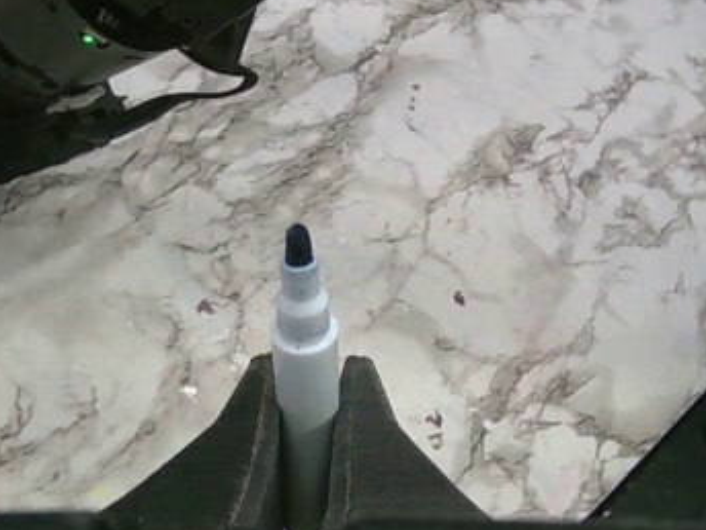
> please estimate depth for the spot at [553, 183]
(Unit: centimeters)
Around 55.3cm.
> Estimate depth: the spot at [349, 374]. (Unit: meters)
I'd estimate 0.129m.
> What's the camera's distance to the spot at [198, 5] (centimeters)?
I'd estimate 21.0cm.
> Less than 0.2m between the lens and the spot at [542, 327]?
No.
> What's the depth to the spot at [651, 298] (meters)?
Its depth is about 0.539m.
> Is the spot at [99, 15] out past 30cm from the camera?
No.
